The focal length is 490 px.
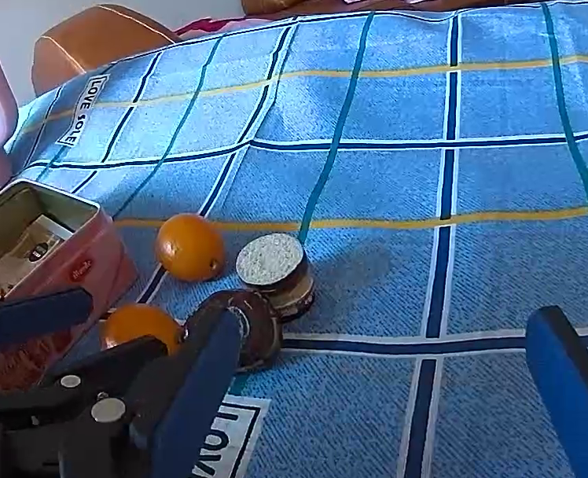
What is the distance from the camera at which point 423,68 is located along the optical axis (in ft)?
1.122

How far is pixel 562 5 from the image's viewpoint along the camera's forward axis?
31.6 centimetres

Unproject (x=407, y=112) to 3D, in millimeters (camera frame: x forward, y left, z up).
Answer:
(329, -80, 90)

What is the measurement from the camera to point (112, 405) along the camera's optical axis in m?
0.082

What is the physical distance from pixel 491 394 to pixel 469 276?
63mm

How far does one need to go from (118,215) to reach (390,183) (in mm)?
199

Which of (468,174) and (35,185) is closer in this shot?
(468,174)

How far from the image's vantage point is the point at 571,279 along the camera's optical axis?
0.601 feet

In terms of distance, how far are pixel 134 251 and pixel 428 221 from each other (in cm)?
18.3

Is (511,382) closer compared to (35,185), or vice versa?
(511,382)

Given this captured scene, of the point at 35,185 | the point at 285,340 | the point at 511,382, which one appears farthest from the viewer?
the point at 35,185

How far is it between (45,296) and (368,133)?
0.748 feet

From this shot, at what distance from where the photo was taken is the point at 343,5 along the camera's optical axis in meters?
1.994

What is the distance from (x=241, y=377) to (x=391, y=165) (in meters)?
0.164

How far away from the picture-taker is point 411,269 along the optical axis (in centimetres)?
22.4

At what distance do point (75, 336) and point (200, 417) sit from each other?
186 millimetres

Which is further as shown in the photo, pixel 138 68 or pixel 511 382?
pixel 138 68

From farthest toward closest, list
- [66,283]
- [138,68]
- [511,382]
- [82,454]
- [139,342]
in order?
[138,68]
[66,283]
[139,342]
[511,382]
[82,454]

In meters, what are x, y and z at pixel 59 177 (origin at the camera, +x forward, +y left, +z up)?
(0.428, 0.231, 0.053)

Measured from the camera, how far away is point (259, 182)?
31.2cm

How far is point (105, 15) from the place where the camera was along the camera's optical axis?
4.024 ft

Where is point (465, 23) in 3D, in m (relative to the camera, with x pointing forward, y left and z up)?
(0.344, -0.136, 0.174)

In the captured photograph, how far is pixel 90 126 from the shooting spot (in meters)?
0.462
